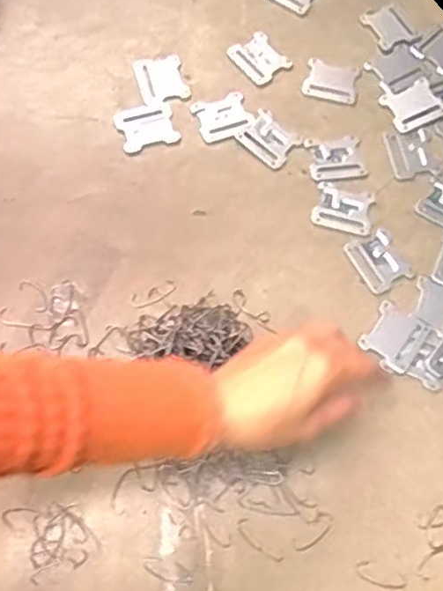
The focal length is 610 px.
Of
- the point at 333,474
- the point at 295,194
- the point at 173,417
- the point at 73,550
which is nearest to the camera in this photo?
the point at 173,417

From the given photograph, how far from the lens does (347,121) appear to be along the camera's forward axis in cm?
60.5

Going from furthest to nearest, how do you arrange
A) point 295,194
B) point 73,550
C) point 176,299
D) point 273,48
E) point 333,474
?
point 273,48 → point 295,194 → point 176,299 → point 333,474 → point 73,550

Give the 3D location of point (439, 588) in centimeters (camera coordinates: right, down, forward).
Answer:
(15.7, 21.4, 44.4)

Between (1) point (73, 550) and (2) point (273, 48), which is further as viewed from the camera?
(2) point (273, 48)

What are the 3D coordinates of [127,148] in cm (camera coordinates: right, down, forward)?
(-8.8, -13.5, 56.6)

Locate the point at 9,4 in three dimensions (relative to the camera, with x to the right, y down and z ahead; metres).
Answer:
(-0.217, -0.294, 0.621)

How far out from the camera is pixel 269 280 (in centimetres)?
52.6

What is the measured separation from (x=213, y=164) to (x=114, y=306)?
168mm

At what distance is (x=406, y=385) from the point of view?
19.66 inches

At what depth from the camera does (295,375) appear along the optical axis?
37.4 cm

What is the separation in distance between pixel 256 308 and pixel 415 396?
0.472 feet

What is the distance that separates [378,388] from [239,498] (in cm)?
13.0

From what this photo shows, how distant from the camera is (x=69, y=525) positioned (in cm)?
42.8

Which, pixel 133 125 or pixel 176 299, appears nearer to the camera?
pixel 176 299

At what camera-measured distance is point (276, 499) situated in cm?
45.3

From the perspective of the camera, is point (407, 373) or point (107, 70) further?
point (107, 70)

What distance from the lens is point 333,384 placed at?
384 mm

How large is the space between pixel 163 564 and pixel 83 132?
0.384 metres

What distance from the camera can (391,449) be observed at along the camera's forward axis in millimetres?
475

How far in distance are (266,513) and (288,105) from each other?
14.92 inches

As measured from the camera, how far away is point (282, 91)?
2.007 ft

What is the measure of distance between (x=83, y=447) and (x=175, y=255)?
0.241m
